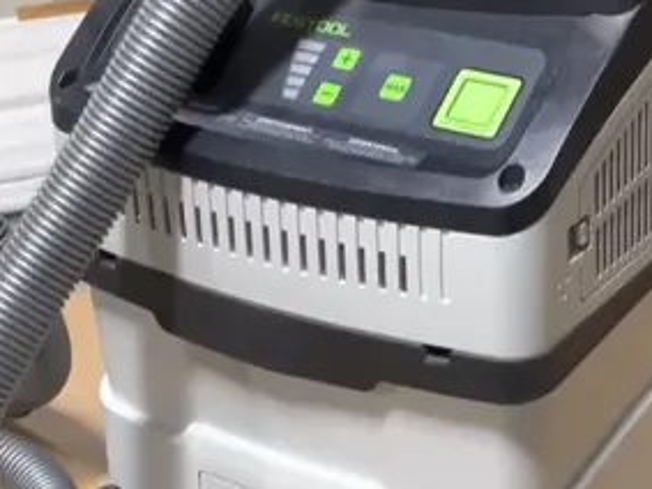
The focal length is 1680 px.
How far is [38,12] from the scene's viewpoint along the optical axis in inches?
86.6

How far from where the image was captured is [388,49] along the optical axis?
710 millimetres

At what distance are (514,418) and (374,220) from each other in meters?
0.10

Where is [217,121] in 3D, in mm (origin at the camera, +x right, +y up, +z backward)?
(-45, 52, -717)

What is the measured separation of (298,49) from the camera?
730mm

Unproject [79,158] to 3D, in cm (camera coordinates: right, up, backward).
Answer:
(-10, 4, -70)

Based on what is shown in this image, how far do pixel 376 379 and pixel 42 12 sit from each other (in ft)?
5.22

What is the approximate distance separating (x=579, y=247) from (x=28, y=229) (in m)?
0.23

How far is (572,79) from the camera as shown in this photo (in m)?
0.66

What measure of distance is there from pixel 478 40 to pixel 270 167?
100 mm

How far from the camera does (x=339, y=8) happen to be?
0.74 m

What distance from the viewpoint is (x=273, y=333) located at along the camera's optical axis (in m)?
0.71

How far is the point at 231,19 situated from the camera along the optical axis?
2.39 feet

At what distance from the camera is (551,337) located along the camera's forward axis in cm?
67

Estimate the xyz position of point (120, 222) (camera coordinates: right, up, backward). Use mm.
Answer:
(-90, 9, -747)

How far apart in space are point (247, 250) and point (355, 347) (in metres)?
0.06

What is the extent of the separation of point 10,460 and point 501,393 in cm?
36

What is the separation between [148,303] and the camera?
0.76 meters
